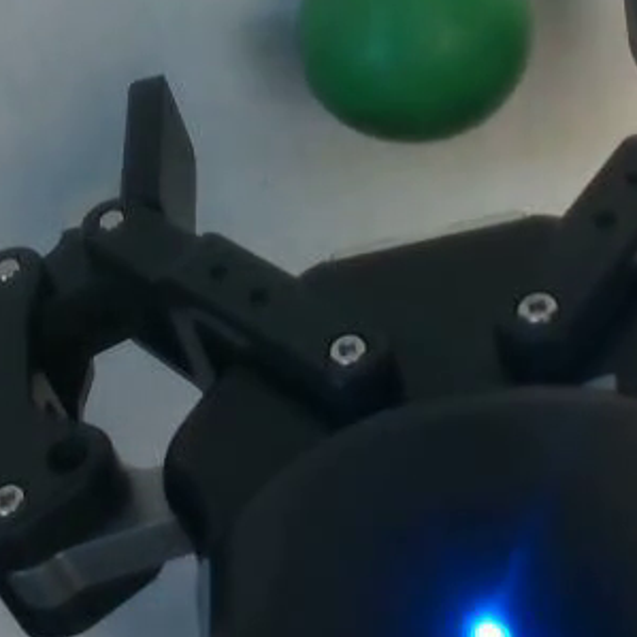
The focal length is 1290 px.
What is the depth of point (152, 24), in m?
0.273
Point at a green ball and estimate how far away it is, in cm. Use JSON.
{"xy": [414, 20], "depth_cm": 22.8}
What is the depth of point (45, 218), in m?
0.307
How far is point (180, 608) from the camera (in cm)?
40.5
